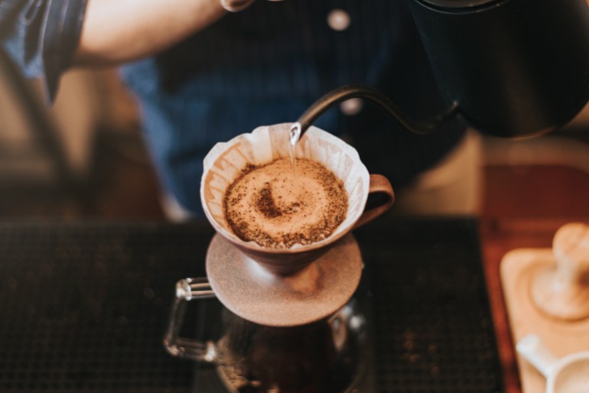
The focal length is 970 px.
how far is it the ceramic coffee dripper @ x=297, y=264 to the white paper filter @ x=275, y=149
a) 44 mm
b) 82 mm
b) 82 mm
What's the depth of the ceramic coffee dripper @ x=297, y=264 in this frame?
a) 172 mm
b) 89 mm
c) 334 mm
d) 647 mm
d) 647 mm
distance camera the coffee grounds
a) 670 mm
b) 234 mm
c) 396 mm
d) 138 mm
a) 670 mm
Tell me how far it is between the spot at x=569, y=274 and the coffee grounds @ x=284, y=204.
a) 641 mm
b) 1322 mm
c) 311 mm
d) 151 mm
c) 311 mm
